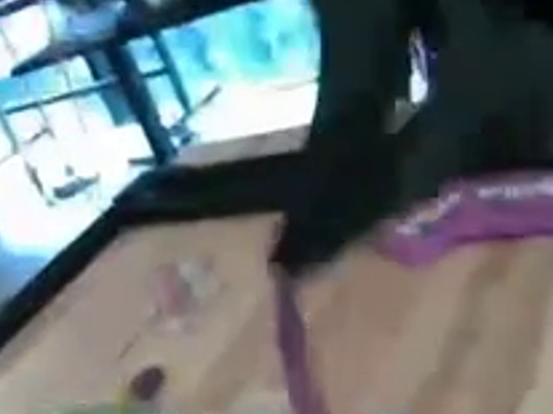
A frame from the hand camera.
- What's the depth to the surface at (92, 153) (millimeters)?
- 3220 millimeters.
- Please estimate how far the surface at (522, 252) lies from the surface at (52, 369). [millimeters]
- 334 millimeters.
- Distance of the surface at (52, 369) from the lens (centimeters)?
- 61.7 centimeters.
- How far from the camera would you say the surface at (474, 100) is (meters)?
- 0.220 meters.
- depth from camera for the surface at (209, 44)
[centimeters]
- 294.6 centimeters.
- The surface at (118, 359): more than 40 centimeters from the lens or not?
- Yes.
